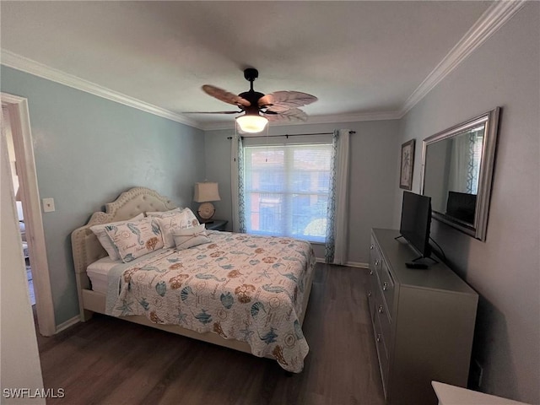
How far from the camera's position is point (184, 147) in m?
3.88

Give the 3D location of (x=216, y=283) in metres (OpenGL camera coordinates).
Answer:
(-0.43, -0.65, -1.88)

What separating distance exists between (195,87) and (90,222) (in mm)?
1789

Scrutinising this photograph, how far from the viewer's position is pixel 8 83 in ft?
5.99

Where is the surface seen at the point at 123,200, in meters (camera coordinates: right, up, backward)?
(-1.73, 0.02, -2.75)

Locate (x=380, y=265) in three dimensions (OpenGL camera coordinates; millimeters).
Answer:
(991, -566, -2098)

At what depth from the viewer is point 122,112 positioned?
279cm

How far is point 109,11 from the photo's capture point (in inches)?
51.8

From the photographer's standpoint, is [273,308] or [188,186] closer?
[273,308]

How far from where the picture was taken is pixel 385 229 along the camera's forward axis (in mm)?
2795

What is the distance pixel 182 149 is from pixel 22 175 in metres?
2.09

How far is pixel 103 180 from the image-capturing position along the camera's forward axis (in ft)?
8.55

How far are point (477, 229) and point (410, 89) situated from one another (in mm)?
1754

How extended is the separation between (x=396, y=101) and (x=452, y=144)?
1.44 metres

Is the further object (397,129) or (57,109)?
(397,129)

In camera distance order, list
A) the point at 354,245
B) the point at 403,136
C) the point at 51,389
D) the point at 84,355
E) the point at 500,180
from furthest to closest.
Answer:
1. the point at 354,245
2. the point at 403,136
3. the point at 84,355
4. the point at 51,389
5. the point at 500,180

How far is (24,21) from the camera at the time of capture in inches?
55.2

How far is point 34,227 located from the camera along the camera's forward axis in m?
2.04

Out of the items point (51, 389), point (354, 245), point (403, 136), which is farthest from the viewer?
point (354, 245)

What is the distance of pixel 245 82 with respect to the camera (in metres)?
2.30

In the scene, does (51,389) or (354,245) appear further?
(354,245)

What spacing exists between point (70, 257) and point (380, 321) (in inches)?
115

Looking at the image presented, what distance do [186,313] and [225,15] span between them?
6.86ft
